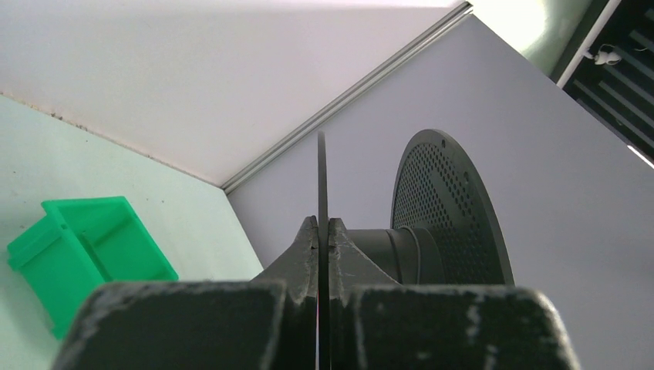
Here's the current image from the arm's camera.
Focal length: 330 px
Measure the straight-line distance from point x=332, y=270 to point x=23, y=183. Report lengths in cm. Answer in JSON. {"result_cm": 53.2}
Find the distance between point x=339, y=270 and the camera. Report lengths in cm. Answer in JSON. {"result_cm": 8.8}
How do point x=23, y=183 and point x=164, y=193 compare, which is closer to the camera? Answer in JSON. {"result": "point x=23, y=183"}
